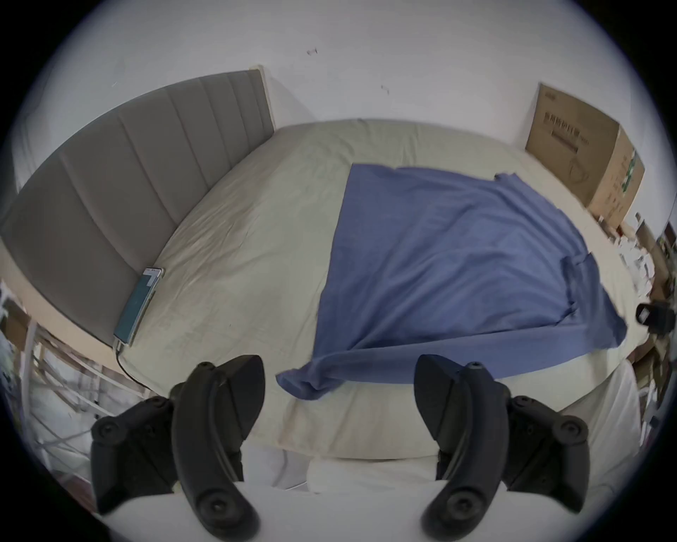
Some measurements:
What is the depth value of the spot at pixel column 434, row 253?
272 mm.
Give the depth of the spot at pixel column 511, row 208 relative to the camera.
338 mm.
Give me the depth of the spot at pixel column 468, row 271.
248 mm.
